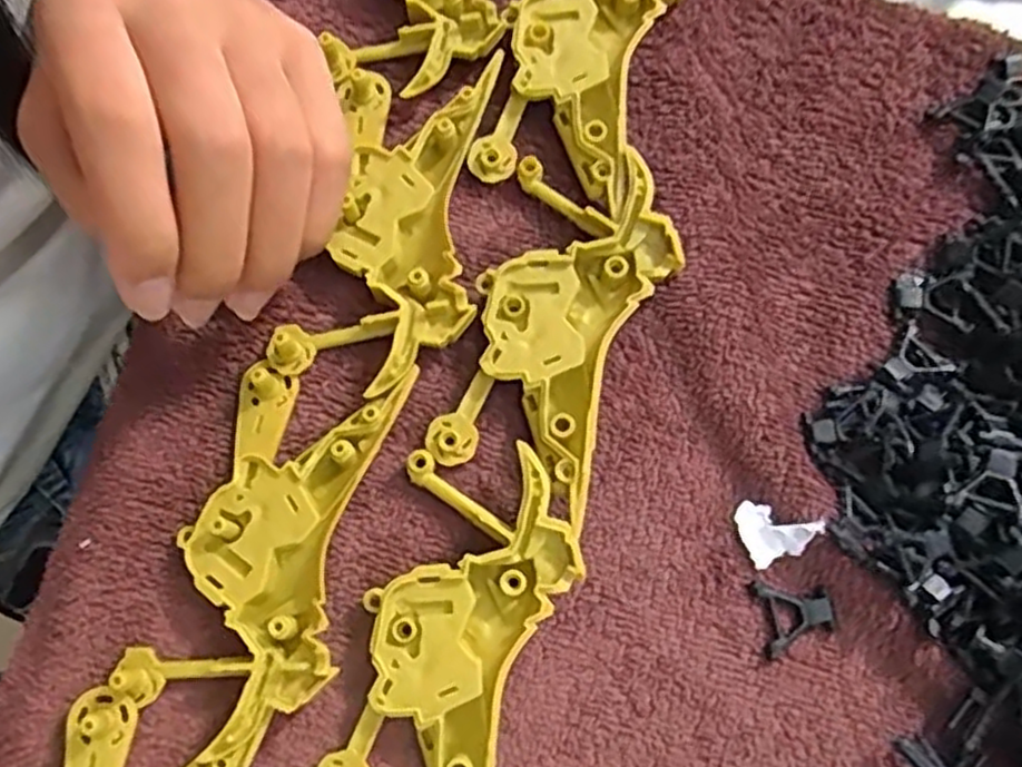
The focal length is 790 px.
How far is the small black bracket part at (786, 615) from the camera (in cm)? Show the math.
Opposite edges: (749, 585), (833, 630)
Real size ≈ 2.5 cm
Apparent size = √((833 - 749)² + (630 - 585)²) = 95 px
Depth = focal length · real size / apparent size = 790 · 2.5 / 95 = 20.8 cm
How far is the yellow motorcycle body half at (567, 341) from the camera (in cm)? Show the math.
Opposite edges: (630, 148), (569, 534)
Real size ≈ 10.9 cm
Apparent size = √((630 - 569)² + (534 - 148)²) = 391 px
Depth = focal length · real size / apparent size = 790 · 10.9 / 391 = 22.0 cm
